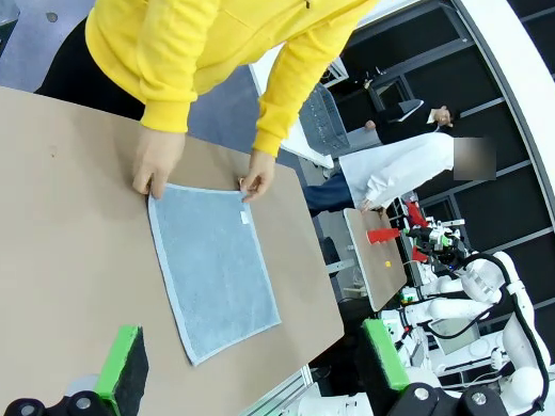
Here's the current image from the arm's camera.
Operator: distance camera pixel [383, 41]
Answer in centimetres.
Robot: Roughly 437.2 centimetres
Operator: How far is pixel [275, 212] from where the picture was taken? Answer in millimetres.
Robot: Roughly 1099 millimetres
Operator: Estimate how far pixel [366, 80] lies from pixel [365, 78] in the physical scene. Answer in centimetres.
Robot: Roughly 4.0 centimetres
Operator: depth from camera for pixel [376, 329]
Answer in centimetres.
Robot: Roughly 13.3 centimetres
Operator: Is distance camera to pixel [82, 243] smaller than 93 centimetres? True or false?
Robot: True
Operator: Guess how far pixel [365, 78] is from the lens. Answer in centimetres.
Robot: Roughly 449.5 centimetres
